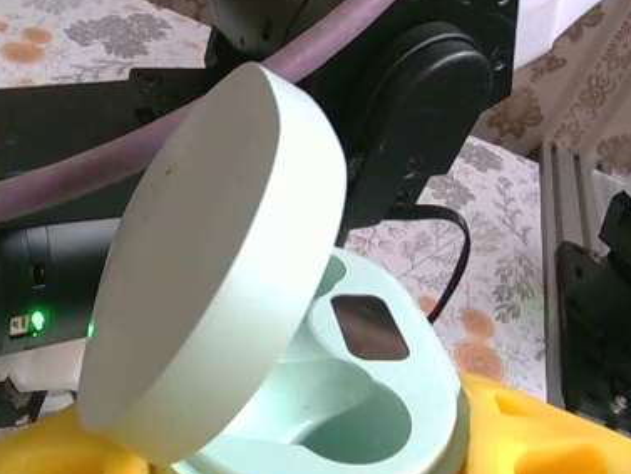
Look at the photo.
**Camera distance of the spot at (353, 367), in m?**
0.077 m

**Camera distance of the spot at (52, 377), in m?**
0.244 m

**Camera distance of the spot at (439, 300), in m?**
0.502 m

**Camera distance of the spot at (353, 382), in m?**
0.077 m

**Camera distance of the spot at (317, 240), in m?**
0.063 m

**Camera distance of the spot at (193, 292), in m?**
0.063 m

